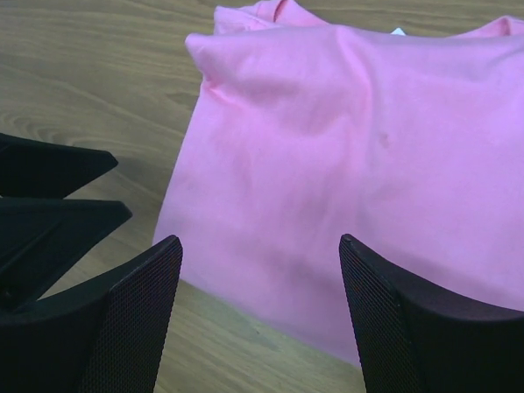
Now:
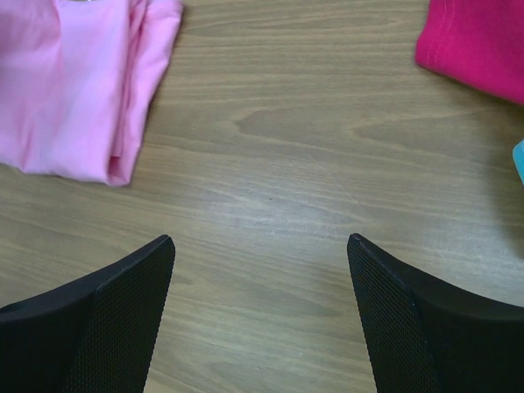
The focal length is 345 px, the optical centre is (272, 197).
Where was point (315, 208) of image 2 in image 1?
hidden
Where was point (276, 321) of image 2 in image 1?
out of view
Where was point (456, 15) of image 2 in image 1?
out of view
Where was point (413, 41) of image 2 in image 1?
out of view
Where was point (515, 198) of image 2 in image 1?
out of view
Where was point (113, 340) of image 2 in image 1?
on the gripper
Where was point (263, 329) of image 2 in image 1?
out of view
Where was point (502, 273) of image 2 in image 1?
out of view
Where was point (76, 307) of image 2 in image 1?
on the gripper
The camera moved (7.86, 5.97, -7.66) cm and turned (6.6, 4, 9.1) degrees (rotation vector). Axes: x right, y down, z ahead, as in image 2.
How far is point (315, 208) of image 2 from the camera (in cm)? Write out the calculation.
In image 1: hidden, so can't triangulate
Depth: about 28.0 cm
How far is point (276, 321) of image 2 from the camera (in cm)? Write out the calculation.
In image 1: out of view, so can't triangulate
Depth: about 27.7 cm
